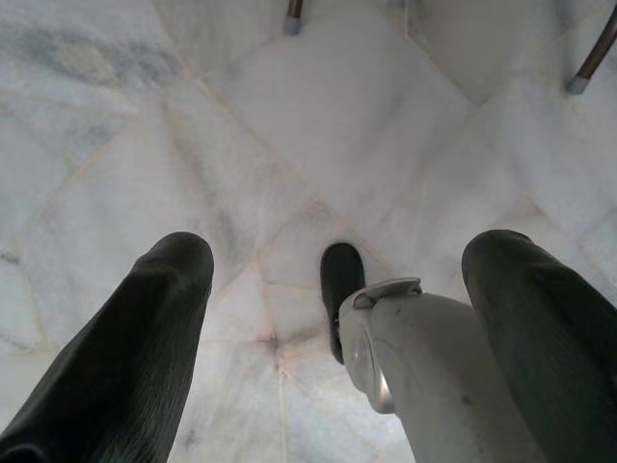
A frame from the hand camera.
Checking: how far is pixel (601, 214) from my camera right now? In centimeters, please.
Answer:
61.8 cm.
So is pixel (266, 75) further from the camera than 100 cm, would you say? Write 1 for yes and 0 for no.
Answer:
0
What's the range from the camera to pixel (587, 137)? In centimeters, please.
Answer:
61.4 cm.
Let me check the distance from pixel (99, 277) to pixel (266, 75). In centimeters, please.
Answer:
40.7 cm.
